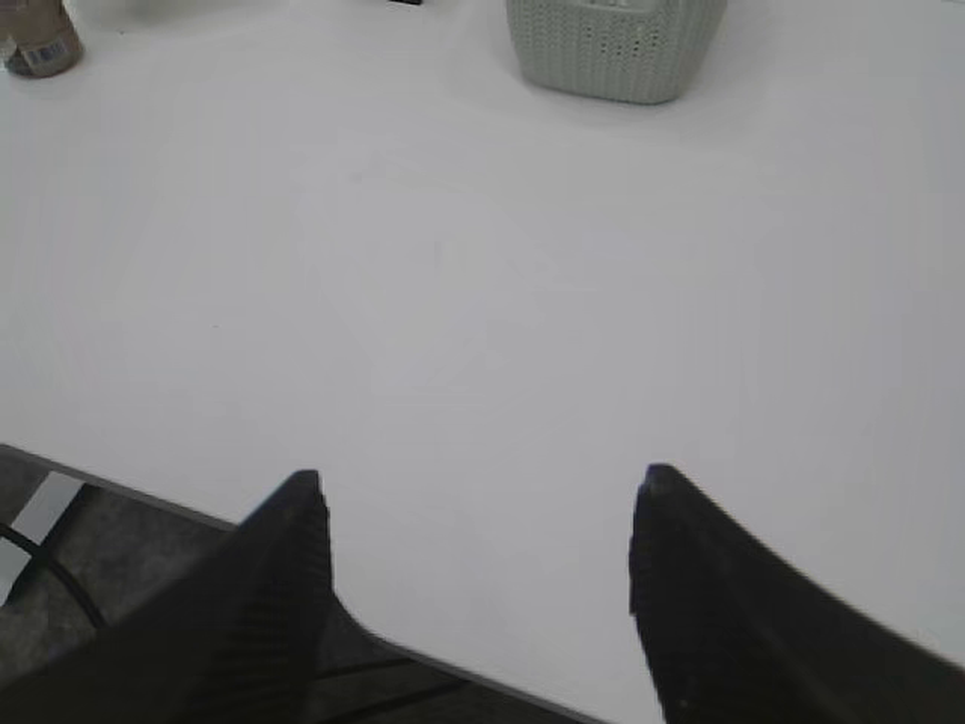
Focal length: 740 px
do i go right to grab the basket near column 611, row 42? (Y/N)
Y
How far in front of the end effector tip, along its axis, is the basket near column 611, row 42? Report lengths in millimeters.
413 mm
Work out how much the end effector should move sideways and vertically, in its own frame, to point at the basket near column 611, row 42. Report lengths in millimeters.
right 94 mm, up 45 mm
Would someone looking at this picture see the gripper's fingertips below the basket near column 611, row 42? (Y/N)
Y
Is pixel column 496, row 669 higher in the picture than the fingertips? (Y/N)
N
